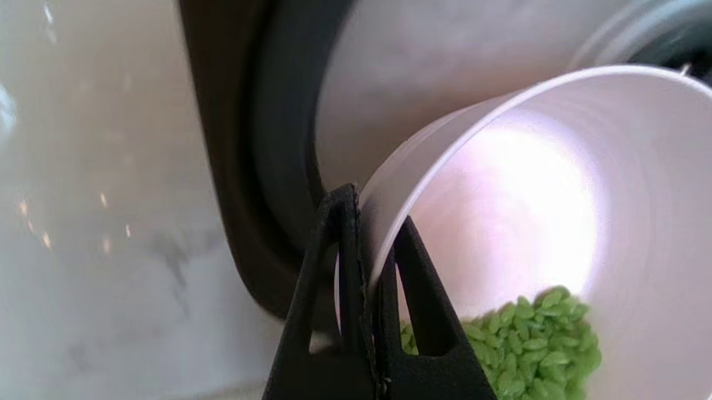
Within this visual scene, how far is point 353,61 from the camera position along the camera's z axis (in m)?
0.168

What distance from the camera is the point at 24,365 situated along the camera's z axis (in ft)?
1.050

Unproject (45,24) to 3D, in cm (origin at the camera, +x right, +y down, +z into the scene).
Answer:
(-17.1, -9.7, 26.6)

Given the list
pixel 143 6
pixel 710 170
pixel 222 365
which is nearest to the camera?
pixel 710 170

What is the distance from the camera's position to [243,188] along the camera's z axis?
0.649 ft

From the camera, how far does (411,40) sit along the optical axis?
0.550ft

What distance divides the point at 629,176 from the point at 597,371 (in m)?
0.069

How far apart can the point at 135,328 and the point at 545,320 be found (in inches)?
11.02

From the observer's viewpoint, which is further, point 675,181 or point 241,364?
point 241,364

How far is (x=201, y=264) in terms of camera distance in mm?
348

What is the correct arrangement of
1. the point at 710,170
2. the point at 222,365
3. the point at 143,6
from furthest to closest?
1. the point at 222,365
2. the point at 143,6
3. the point at 710,170

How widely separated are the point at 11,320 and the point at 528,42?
1.115 ft

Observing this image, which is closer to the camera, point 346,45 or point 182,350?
point 346,45

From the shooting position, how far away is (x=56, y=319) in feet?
1.048

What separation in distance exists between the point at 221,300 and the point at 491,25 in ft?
0.902

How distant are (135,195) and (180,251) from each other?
0.051m

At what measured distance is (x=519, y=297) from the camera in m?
0.188

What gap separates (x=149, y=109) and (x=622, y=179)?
10.00 inches

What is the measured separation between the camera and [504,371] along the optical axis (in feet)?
0.579

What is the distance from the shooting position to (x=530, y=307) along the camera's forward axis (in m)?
0.186

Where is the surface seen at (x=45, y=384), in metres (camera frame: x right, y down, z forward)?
(-0.221, 0.131, 0.330)

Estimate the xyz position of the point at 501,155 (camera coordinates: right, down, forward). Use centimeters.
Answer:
(4.8, -1.5, 17.4)
